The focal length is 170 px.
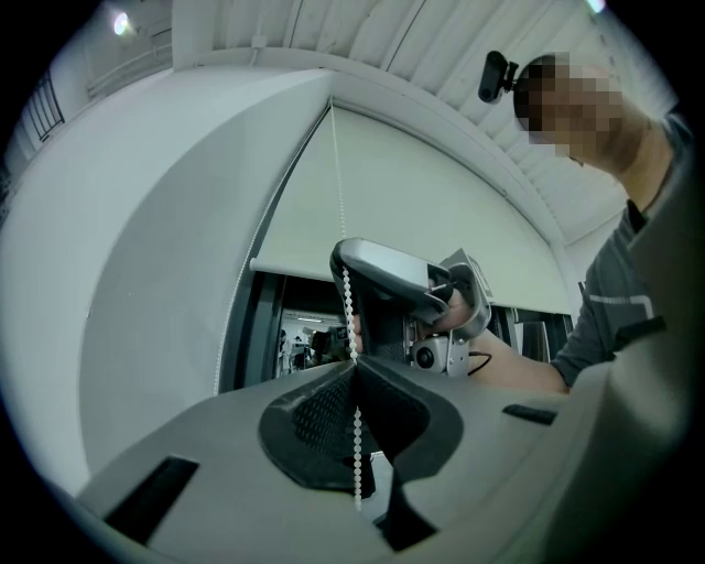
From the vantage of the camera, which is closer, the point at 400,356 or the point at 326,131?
the point at 400,356

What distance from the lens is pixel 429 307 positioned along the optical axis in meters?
0.155

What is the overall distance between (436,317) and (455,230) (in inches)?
19.72

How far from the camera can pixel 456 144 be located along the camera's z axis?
90.2 cm

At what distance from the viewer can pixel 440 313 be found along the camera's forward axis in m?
0.159

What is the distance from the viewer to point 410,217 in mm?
455

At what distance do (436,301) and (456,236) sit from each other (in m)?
0.487

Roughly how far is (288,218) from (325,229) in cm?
8.2

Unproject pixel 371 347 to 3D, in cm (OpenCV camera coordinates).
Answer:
(1.9, 6.8, 16.1)

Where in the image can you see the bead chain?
(349, 303)

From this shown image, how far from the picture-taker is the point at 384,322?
0.167 metres

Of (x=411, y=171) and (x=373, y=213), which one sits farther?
(x=411, y=171)

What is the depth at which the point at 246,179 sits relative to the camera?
219 mm

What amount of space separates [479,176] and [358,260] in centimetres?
167.6

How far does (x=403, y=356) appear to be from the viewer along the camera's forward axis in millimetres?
157

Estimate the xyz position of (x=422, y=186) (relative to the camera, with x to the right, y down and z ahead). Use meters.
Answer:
(0.272, -0.370, 0.575)

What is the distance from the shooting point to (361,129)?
66.5cm

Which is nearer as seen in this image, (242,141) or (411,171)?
(242,141)
